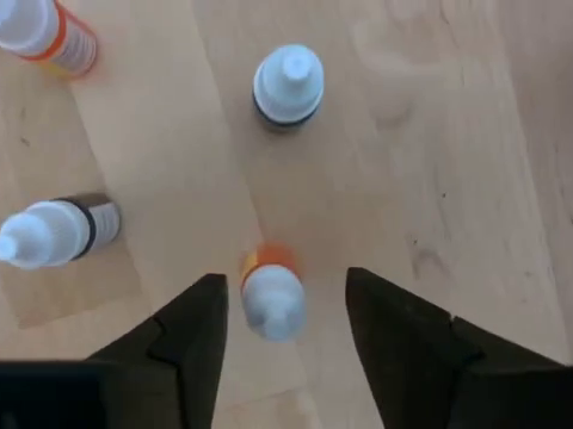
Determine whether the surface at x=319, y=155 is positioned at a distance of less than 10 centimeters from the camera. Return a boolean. false
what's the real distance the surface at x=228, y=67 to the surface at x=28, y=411 11.2 centimeters
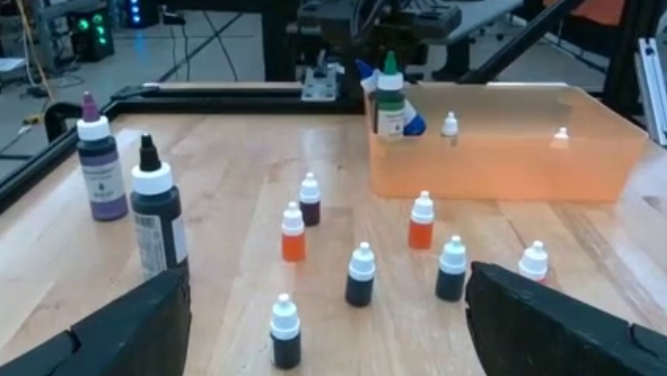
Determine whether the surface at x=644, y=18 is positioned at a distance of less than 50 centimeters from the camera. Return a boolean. false
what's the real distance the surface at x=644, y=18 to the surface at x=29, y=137 302.3 centimeters
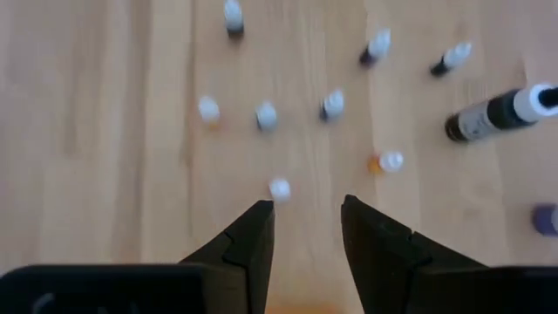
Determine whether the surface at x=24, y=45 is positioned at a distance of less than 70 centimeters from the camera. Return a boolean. true
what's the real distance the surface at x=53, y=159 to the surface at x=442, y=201 38.4 centimeters
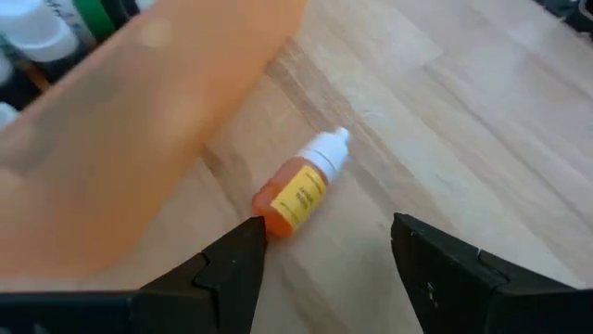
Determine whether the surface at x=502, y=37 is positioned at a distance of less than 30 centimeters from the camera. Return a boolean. true
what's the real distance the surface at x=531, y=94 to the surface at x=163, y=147 17.6 centimeters
